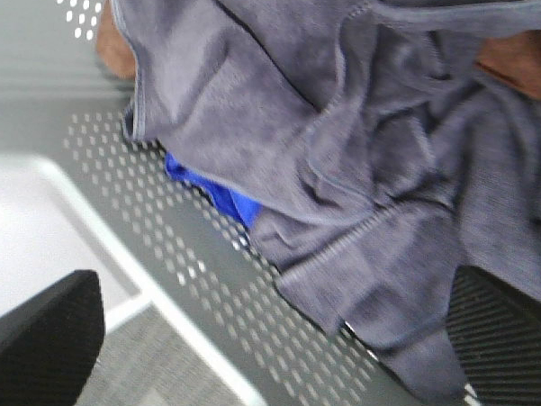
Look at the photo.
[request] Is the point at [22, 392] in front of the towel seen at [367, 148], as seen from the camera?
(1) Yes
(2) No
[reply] 1
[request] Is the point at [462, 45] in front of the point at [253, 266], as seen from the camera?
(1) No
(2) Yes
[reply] 2
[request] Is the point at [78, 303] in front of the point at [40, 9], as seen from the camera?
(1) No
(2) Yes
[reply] 2
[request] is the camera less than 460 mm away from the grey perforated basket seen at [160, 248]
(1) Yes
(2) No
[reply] 1
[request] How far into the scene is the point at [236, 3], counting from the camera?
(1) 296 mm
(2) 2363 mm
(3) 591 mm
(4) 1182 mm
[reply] 1
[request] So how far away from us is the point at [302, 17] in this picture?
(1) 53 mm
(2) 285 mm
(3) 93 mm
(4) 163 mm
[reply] 2
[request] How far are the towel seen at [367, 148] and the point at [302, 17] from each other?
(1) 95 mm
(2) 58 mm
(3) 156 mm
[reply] 1
